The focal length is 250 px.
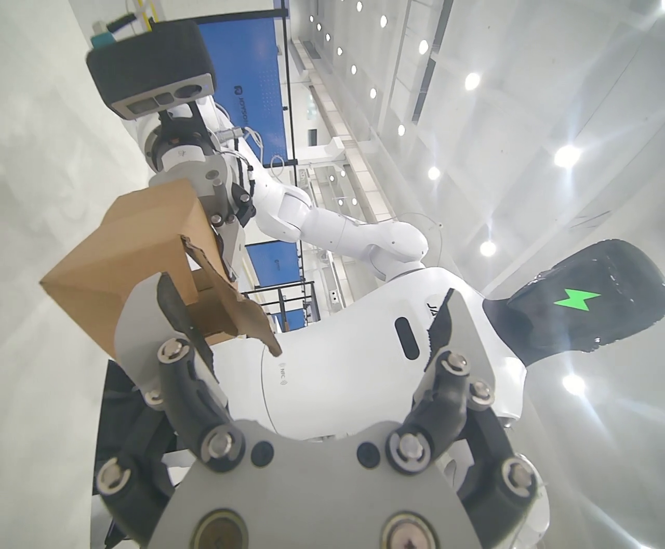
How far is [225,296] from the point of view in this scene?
12.8 centimetres

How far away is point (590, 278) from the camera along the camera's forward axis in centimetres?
37.1

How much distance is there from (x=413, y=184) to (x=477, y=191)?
144.7cm

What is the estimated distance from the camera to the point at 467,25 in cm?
358.3

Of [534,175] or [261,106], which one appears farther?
[534,175]

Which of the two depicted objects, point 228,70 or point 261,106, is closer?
point 228,70

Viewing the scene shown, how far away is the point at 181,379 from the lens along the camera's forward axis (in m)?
0.071

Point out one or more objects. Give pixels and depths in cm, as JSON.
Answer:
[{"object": "carton", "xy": [129, 250], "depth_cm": 12.5}]

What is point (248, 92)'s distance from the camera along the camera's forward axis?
2457mm

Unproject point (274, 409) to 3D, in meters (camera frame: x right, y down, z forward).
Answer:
(-0.076, 0.227, 0.430)

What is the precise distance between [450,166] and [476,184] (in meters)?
0.642

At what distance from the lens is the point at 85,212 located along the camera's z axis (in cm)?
33.7

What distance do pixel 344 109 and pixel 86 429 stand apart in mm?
8104

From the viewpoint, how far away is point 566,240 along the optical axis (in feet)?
11.403

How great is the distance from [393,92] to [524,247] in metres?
4.239

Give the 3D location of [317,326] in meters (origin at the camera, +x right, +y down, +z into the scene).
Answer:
(0.000, 0.095, 0.503)

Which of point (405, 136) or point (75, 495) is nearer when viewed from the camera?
point (75, 495)

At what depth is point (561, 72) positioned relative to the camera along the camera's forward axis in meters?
2.772
